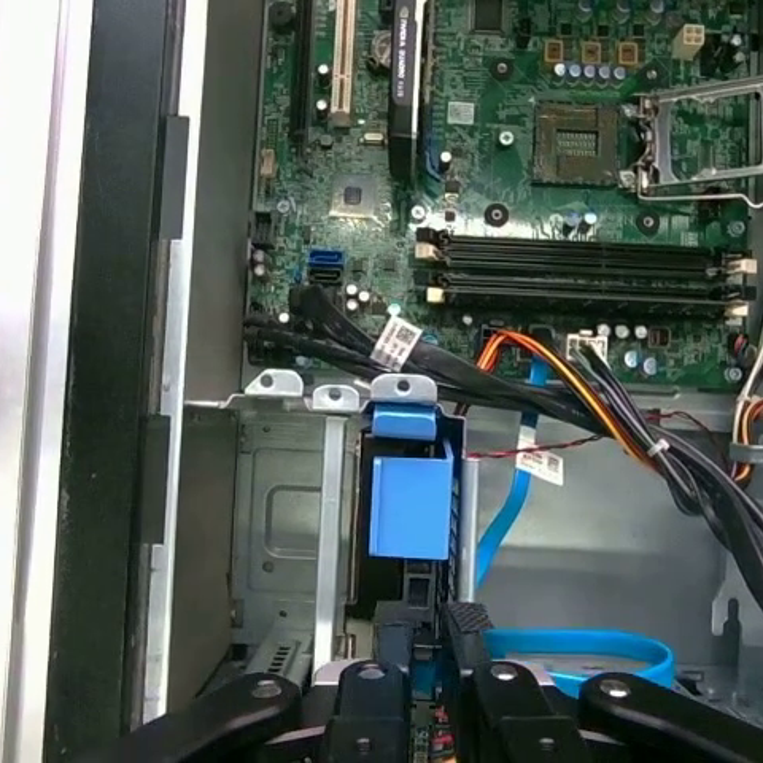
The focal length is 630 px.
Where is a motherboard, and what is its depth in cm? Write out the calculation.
Pixel: (474, 159)
Opposite edges: (256, 176), (745, 196)
Apparent size = sqrt((745 - 256)^2 + (196 - 176)^2) = 489 px
Real size: about 23.2 cm
Depth = focal length * real size / apparent size = 630 * 23.2 / 489 = 29.9 cm
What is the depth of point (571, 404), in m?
0.257
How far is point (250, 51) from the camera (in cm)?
29.3
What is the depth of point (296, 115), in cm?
30.8
